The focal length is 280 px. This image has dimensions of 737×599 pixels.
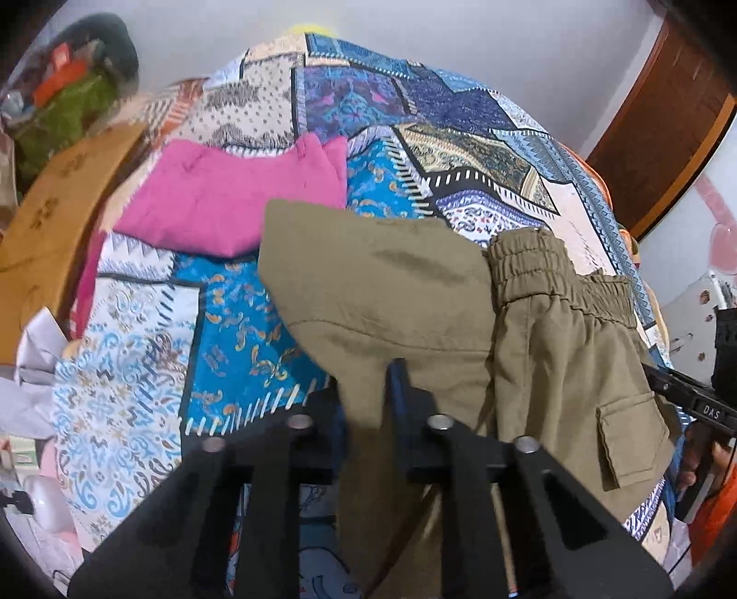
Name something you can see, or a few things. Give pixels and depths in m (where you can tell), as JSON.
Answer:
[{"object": "wooden board", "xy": [51, 217]}, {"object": "patterned bedspread", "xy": [138, 369], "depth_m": 0.154}]

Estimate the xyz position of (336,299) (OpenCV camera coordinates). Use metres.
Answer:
(-0.014, 0.001, 0.115)

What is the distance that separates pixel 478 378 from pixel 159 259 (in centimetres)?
27.5

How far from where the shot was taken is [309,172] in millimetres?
258

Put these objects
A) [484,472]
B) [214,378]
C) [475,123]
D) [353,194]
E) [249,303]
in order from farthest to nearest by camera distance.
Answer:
[475,123], [353,194], [249,303], [214,378], [484,472]

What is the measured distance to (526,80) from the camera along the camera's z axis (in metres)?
1.119

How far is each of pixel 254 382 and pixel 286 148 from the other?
1.119ft

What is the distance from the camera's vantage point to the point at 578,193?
35.9 centimetres

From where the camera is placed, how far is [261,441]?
65mm

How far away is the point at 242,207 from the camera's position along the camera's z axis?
0.830 ft

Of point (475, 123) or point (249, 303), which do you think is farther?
point (475, 123)

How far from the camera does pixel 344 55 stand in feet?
1.378

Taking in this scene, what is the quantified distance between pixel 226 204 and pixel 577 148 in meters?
2.542

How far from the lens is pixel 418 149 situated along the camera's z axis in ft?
0.859

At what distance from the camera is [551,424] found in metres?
0.096

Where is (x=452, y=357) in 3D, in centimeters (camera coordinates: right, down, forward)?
(3.6, 2.6, 11.8)

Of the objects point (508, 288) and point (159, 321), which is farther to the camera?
point (159, 321)
